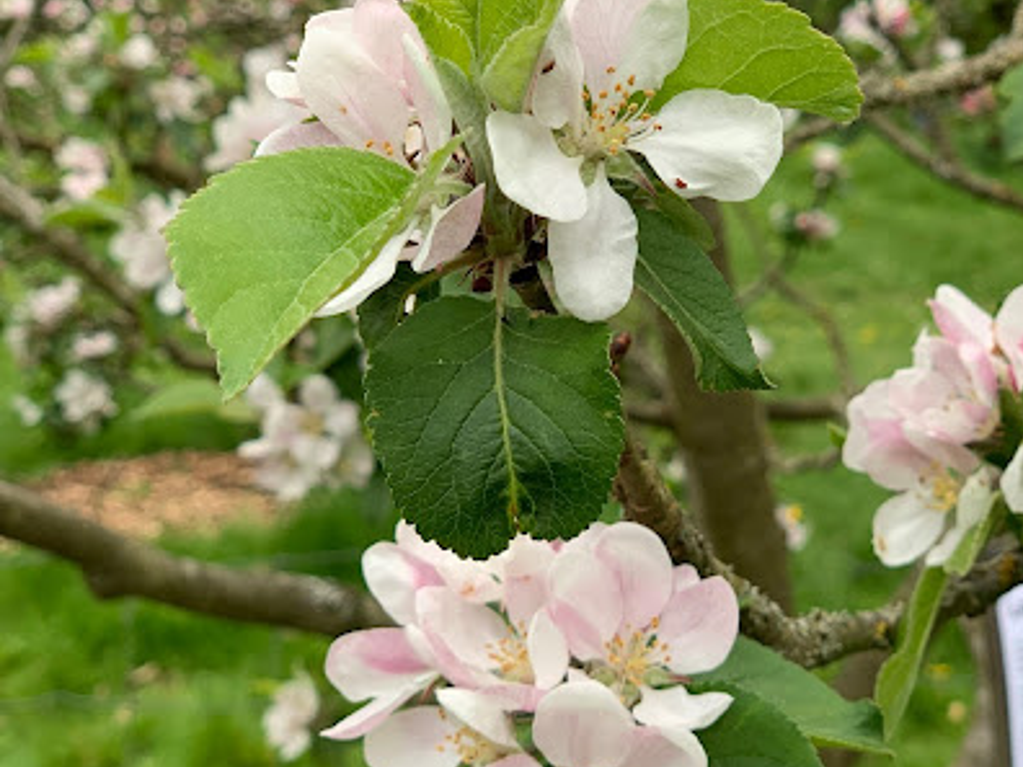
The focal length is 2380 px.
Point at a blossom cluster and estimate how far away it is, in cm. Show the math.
Pixel: (548, 127)
Edge pixels: (280, 127), (781, 122)
Size in pixels = sqrt((781 - 280)^2 + (127 - 122)^2) = 501 px
Real size ≈ 7.0 cm
Depth = focal length * real size / size in pixels = 2380 * 7.0 / 501 = 33.3 cm
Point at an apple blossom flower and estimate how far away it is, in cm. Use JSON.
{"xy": [621, 127], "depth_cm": 33.6}
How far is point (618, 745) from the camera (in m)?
0.366
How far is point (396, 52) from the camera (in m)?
0.330
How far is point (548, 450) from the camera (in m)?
0.329
